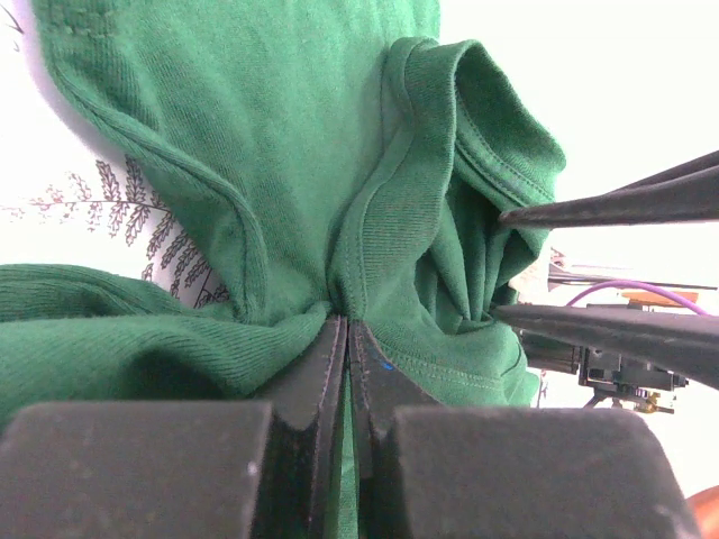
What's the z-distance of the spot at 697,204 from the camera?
Approximately 9.8 cm
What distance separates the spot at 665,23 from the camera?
Approximately 43.6 cm
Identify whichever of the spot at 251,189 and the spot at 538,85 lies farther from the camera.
The spot at 538,85
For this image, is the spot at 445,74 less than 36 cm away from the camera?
Yes
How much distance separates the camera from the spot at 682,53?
Approximately 45.5 cm
